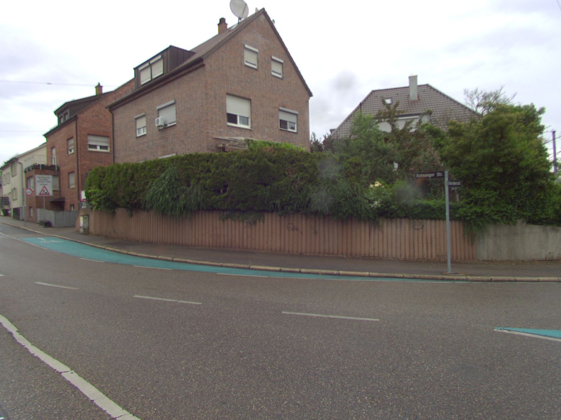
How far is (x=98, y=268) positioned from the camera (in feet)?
34.3

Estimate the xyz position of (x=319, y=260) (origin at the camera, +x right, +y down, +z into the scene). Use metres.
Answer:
(1.36, 1.74, 13.03)

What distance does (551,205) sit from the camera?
1562 centimetres

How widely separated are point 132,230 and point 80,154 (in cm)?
1450

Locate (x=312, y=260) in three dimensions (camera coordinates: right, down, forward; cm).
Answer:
(114, 175, 1314)

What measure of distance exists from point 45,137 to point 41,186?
10.1 meters

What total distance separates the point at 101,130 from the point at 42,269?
2257 cm

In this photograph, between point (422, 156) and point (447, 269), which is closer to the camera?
point (447, 269)

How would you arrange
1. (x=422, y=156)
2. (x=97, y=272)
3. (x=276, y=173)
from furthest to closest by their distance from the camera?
(x=422, y=156) > (x=276, y=173) > (x=97, y=272)

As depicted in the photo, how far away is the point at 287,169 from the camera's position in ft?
46.8

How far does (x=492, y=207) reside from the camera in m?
14.6

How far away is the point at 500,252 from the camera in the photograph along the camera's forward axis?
1511 centimetres

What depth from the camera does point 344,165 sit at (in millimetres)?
14413

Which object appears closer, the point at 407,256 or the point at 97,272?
the point at 97,272

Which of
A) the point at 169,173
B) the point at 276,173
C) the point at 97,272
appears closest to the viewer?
the point at 97,272

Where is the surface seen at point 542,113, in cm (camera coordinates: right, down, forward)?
(1065, -385, 1558)

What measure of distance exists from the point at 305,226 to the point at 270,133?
336 inches

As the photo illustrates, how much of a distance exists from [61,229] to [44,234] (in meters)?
4.11

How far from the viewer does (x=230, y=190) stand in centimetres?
1470

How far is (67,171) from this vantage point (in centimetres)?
3021

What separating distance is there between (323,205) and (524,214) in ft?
27.1

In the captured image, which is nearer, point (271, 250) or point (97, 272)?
point (97, 272)

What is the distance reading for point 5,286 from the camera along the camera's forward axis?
7407mm
